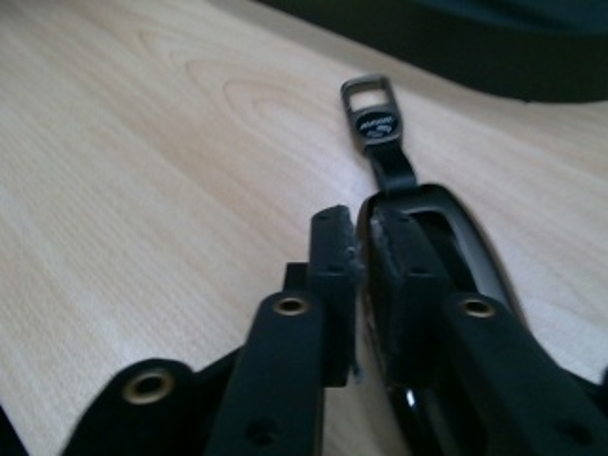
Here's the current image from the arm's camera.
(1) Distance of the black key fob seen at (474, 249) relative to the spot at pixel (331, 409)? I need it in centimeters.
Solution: approx 5.6 centimeters
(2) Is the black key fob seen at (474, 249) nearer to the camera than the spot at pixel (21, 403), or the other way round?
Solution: The black key fob seen at (474, 249) is closer.
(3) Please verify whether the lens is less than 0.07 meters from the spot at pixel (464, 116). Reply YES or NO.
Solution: NO
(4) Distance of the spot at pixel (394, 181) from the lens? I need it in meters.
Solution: That's 0.123 meters.
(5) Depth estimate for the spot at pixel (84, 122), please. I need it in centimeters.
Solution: It's roughly 19.5 centimeters from the lens.
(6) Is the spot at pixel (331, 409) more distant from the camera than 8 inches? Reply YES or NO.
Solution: NO
